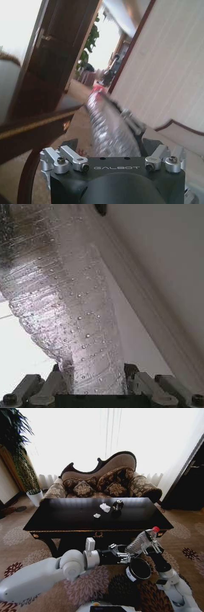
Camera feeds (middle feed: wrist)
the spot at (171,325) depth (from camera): 214 cm
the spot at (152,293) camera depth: 222 cm
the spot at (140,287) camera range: 223 cm
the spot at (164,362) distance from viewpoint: 202 cm
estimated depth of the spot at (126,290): 221 cm
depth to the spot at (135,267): 229 cm
